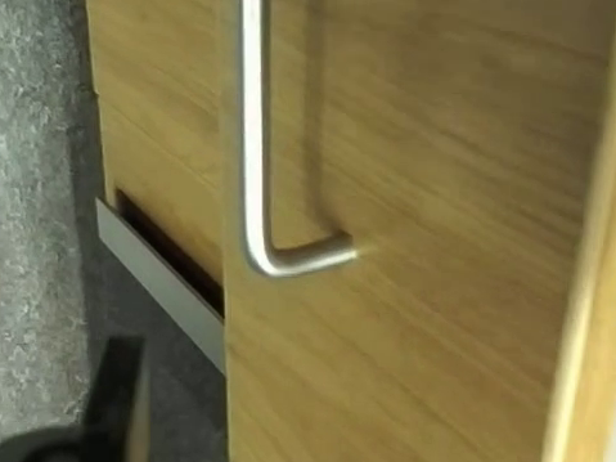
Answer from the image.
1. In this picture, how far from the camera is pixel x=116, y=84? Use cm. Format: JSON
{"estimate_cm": 85.1}
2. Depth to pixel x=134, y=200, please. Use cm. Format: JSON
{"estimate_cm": 88.0}
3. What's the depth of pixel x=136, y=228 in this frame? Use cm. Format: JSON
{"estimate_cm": 88.8}
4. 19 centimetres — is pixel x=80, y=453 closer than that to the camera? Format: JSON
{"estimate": true}
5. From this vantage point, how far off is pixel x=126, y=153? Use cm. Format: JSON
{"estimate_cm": 87.4}
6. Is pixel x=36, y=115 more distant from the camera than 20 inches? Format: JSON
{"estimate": true}
